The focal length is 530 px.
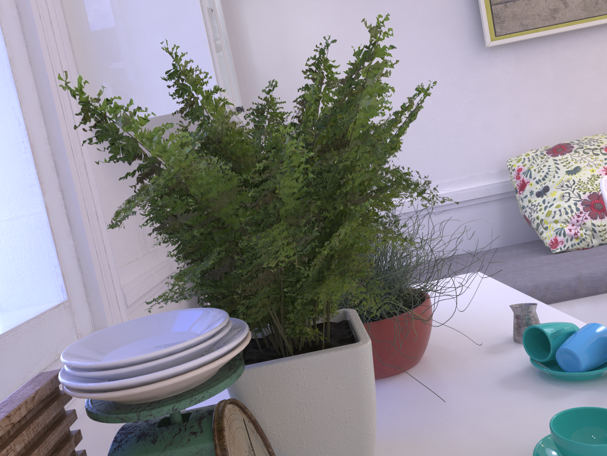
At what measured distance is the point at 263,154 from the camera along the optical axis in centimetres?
54

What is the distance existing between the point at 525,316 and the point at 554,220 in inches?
53.8

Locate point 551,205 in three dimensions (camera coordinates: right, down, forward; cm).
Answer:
(102, -9, 215)

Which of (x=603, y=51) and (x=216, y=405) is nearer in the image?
(x=216, y=405)

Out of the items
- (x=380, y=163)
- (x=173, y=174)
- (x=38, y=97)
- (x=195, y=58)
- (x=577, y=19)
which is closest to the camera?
(x=380, y=163)

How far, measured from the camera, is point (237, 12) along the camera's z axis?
2423mm

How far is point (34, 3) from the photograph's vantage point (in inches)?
51.8

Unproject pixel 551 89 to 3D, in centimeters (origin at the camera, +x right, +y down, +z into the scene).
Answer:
(117, -65, 249)

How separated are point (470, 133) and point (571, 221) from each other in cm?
66

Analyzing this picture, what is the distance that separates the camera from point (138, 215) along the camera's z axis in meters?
1.82

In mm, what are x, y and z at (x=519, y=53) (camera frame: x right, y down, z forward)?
(1014, -819, 2468)

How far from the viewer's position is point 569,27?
7.86 ft

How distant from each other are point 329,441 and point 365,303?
19 centimetres

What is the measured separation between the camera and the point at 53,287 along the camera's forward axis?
49.3 inches

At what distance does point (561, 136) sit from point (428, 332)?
1.99 m

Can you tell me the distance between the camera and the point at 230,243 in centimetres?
54

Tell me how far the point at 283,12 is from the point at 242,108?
0.78 m

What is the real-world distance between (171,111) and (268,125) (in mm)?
960

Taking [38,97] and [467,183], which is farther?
[467,183]

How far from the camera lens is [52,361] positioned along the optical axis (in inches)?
44.3

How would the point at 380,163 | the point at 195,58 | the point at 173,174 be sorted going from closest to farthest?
1. the point at 380,163
2. the point at 173,174
3. the point at 195,58

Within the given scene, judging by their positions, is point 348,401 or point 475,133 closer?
point 348,401

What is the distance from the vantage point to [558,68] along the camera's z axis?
8.13 ft
